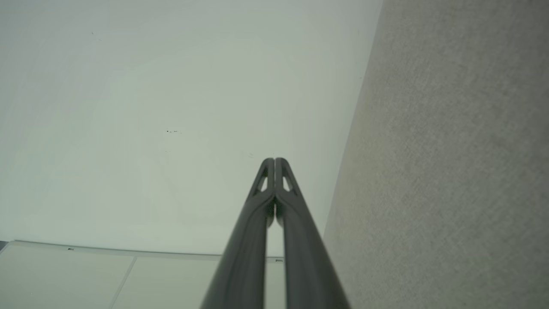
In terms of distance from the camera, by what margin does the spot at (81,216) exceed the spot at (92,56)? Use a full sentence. The spot at (81,216) is more remote from the camera than the spot at (92,56) by 0.319 m.
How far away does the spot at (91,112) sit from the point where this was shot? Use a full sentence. In this image, the depth of the spot at (91,112) is roughly 0.592 m.
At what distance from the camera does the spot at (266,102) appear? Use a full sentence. Relative to the camera, the spot at (266,102) sits at a depth of 0.590 m.
